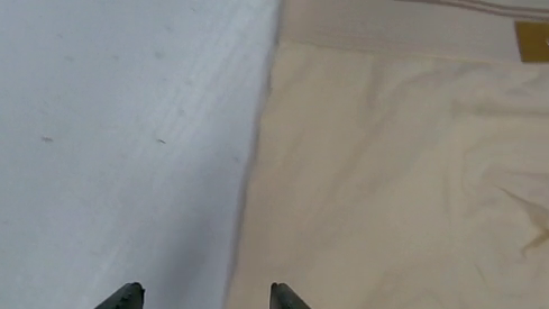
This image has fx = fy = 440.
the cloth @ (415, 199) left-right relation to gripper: right
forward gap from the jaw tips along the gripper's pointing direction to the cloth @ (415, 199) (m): 0.073
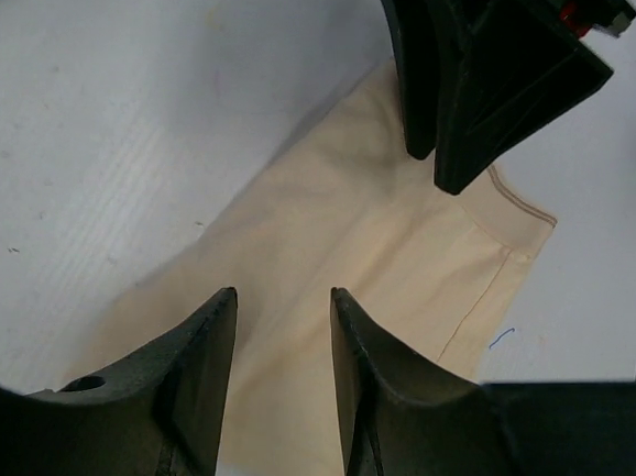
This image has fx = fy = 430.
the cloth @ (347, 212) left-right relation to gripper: right
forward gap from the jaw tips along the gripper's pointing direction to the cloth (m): 0.085
